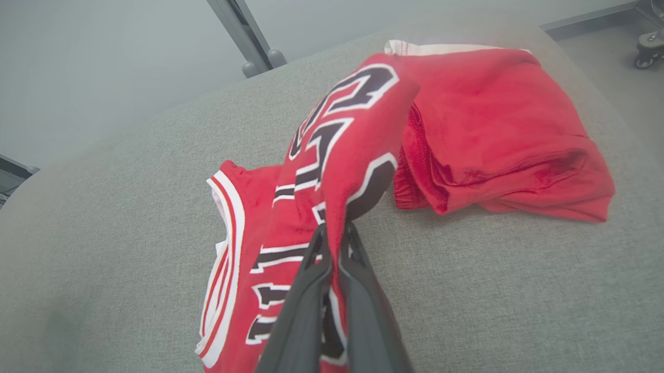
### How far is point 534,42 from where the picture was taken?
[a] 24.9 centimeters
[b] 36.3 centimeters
[a] 24.9 centimeters

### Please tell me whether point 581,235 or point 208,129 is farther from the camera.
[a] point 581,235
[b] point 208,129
[b] point 208,129

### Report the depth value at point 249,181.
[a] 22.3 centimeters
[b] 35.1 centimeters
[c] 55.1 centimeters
[a] 22.3 centimeters

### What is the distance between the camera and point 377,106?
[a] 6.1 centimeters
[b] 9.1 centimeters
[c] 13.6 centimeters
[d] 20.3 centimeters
[b] 9.1 centimeters

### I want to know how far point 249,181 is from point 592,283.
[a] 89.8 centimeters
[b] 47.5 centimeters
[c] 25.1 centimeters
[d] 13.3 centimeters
[c] 25.1 centimeters

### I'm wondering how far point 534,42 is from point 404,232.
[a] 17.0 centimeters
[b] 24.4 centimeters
[b] 24.4 centimeters

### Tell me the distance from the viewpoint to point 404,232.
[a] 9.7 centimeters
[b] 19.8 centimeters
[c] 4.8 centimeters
[b] 19.8 centimeters

